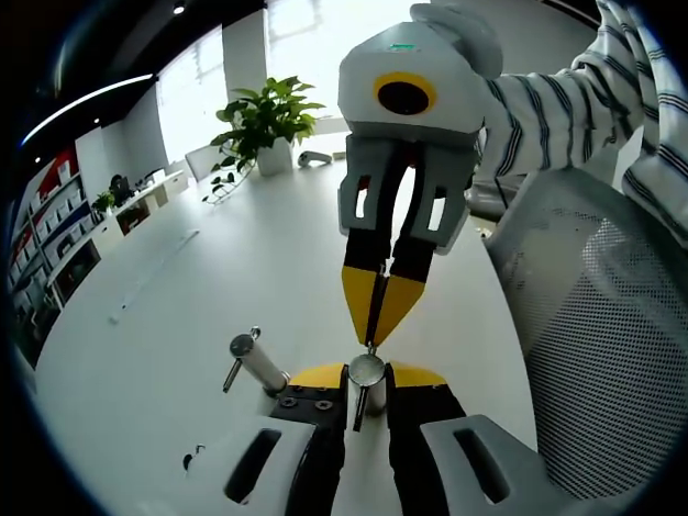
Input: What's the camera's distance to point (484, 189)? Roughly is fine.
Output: 47 inches.
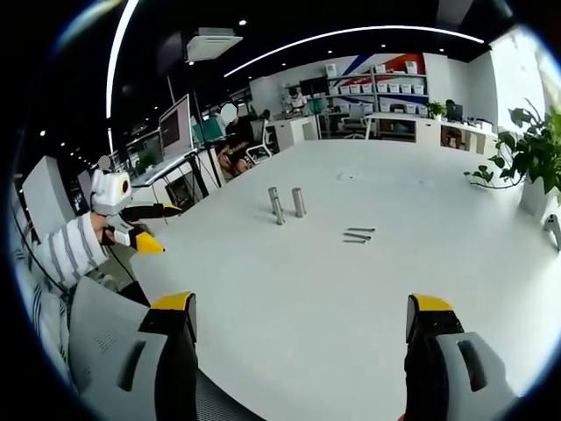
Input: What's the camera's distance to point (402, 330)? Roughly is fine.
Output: 6 inches.
